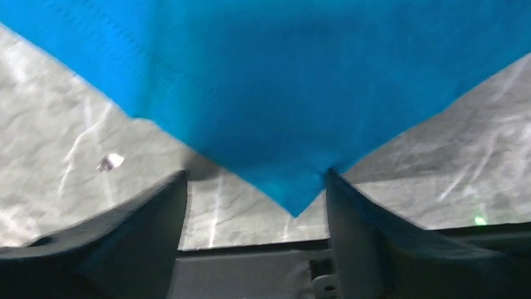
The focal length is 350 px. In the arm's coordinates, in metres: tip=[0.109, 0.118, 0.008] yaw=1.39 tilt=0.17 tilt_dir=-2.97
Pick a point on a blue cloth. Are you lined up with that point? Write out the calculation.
Blue cloth: at (289, 48)
Going straight down, the gripper lands at: (255, 180)
Gap right in the image ≈ 0.012 m
Gap up in the image ≈ 0.060 m
Image right, in the arm's axes = (cos(yaw), sin(yaw)) = (cos(1.39), sin(1.39)) = (0.180, 0.984)
Image up, in the arm's axes = (-sin(yaw), cos(yaw)) = (-0.984, 0.180)
Move = gap right · image right + gap up · image up = 0.012 · (0.180, 0.984) + 0.060 · (-0.984, 0.180) = (-0.057, 0.023) m
New position = tip + move = (0.109, 0.118) + (-0.057, 0.023) = (0.052, 0.141) m
Distance to move = √((-0.057)² + 0.023²) = 0.061 m
Lined up (within 0.02 m)? 0.061 ≥ 0.02, so no
